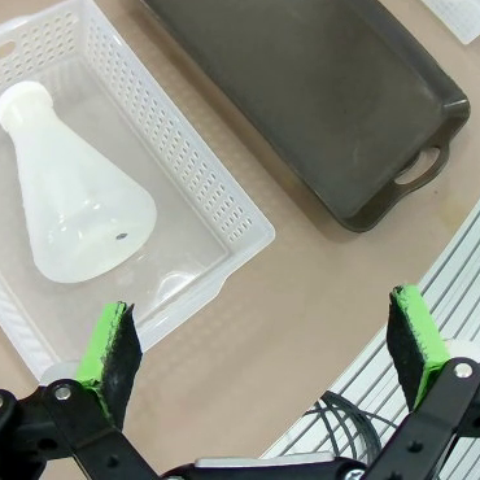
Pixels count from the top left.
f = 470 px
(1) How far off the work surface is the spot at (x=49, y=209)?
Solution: 83 mm
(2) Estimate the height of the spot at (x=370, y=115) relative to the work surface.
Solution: 0 mm
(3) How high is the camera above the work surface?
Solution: 413 mm
